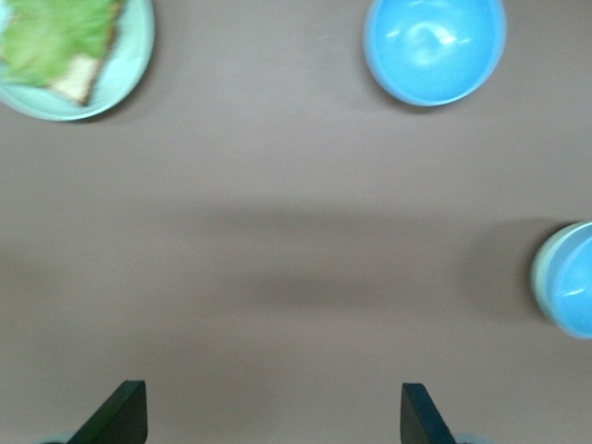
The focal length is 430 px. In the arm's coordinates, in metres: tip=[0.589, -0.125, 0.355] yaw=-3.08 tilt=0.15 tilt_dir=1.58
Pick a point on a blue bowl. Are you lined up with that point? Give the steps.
Blue bowl: pixel (436, 21)
Spot straight below the gripper: (296, 210)
Offset right in the image ~ 0.156 m
Offset up in the image ~ 0.204 m
Image right, in the arm's axes = (cos(yaw), sin(yaw)) = (cos(-3.08), sin(-3.08)) = (-0.998, -0.062)
Image up, in the arm's axes = (-sin(yaw), cos(yaw)) = (0.062, -0.998)
Move = offset right * image right + offset up * image up = 0.156 * (-0.998, -0.062) + 0.204 * (0.062, -0.998) = (-0.143, -0.213) m
Goal = tip + move = (0.589, -0.125) + (-0.143, -0.213) = (0.446, -0.338) m
Distance to move = sqrt((-0.143)**2 + (-0.213)**2) = 0.257 m
Lined up (within 0.02 m)? 0.257 >= 0.02, so no
